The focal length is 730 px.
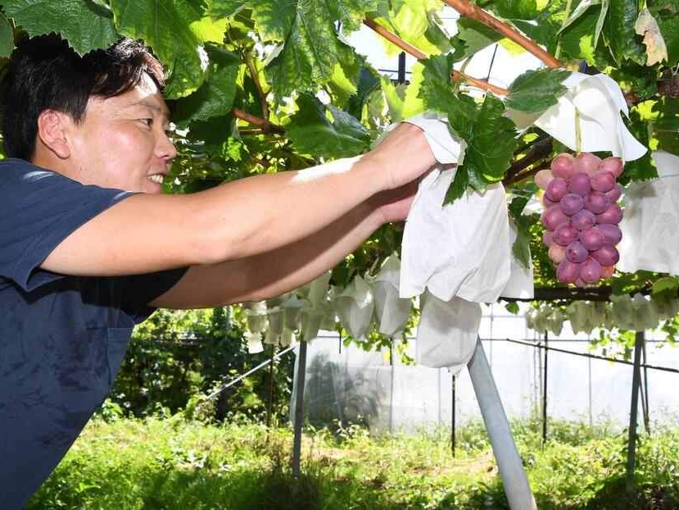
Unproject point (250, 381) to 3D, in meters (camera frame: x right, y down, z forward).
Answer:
(-1.37, 1.94, 11.22)

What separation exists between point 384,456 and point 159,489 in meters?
3.29

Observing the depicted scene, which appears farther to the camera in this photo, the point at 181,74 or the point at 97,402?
the point at 97,402

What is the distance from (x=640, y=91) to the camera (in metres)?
1.16

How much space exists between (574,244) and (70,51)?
3.09 ft

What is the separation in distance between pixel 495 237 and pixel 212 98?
618 millimetres

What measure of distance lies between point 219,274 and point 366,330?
145 cm

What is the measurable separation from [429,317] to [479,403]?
77cm

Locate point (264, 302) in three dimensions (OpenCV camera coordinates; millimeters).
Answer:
(-470, 299, 4574)

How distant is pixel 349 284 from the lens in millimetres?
3602

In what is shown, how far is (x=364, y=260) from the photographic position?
339cm

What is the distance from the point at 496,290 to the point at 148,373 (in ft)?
35.2

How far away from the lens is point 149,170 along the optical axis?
135 cm

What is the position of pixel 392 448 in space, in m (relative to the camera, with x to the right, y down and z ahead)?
(0.69, 2.50, 9.53)

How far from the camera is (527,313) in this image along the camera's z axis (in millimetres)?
8756

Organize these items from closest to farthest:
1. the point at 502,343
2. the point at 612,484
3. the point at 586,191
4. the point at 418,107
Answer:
the point at 586,191, the point at 418,107, the point at 612,484, the point at 502,343

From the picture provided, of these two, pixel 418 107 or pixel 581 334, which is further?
pixel 581 334

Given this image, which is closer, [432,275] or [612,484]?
[432,275]

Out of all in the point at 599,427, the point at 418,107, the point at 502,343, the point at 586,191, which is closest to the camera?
the point at 586,191

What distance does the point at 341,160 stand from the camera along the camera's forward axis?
1.08m

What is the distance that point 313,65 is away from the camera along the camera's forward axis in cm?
107

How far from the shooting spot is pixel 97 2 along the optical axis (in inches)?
36.1

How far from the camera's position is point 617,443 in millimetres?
9025
